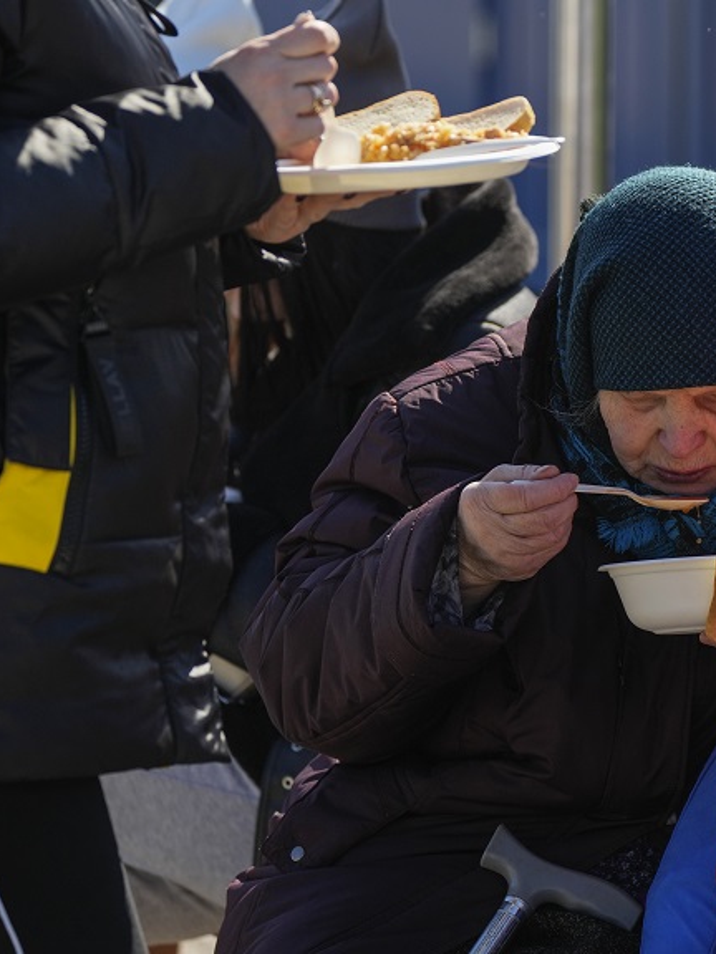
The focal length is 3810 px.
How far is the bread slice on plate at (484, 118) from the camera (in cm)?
590.2
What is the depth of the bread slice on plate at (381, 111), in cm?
592.6
